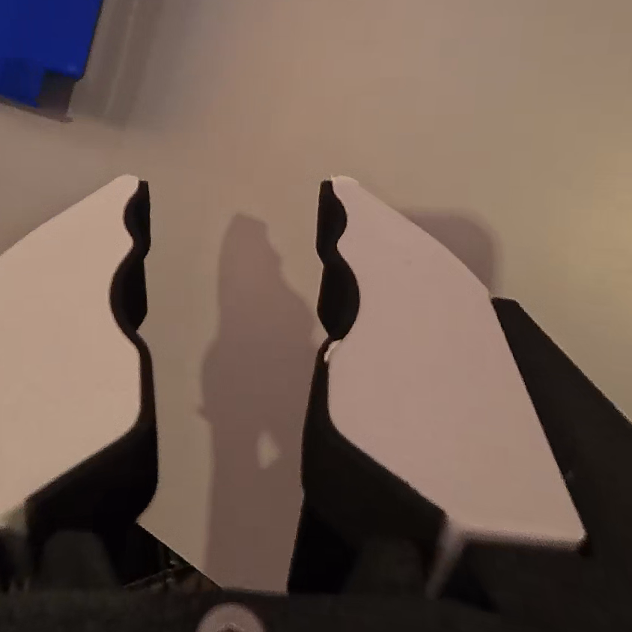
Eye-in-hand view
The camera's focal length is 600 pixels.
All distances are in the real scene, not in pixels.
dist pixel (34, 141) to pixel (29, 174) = 0.6 inches
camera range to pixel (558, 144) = 7.8 inches
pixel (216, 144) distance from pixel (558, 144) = 4.9 inches
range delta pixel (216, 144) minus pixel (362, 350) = 6.0 inches
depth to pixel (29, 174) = 10.8 inches
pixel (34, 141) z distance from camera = 10.6 inches
